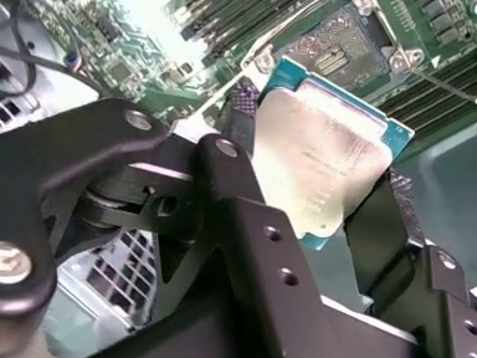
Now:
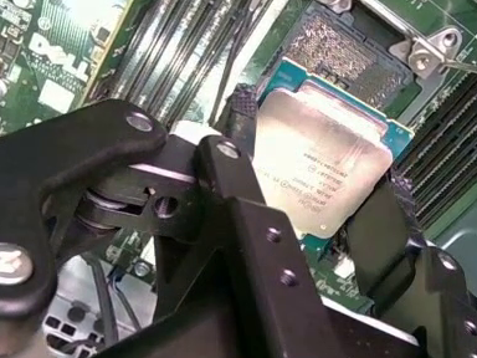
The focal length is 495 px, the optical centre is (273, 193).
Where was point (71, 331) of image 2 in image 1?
hidden
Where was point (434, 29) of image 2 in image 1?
[410, 47]
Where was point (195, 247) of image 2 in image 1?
on the gripper
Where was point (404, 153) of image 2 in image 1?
hidden
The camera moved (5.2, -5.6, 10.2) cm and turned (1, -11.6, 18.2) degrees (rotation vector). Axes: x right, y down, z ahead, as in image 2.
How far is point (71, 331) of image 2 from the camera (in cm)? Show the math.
Match in image 1: hidden, so can't triangulate
Estimated depth ≈ 29.5 cm
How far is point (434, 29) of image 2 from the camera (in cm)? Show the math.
Match in image 1: (410, 47)
Lens distortion: small
With the camera's turn undone = (410, 47) rotated by (-1, 11.6, -18.2) degrees = (466, -8)
Shift in y = -8 − 29 = -37 px
Pixels from centre = -8 − 193 = -201 px
Depth = (focal length × move down − pixels from centre × move ahead) ÷ shift = (495 × (-5.6) − (-201) × 10.2) ÷ (-37) = (-2772 − (-2050.2)) ÷ (-37) = -721.8 ÷ (-37) = 19.5 cm
